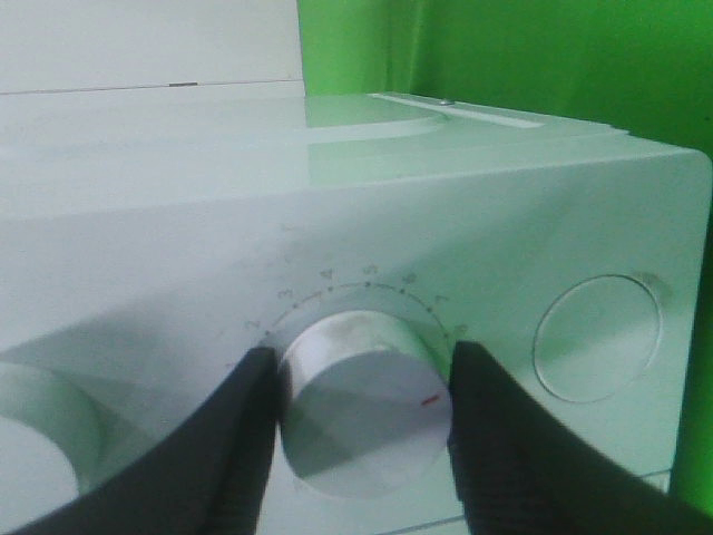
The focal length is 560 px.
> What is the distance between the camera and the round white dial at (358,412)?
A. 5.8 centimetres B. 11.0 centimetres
B
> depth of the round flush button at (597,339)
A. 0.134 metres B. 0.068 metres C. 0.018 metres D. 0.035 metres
A
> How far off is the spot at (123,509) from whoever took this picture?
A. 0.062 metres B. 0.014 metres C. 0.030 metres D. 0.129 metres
A
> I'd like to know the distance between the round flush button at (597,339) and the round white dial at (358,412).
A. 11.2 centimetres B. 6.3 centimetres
B
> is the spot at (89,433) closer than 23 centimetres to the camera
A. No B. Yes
B
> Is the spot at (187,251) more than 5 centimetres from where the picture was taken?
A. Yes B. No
A
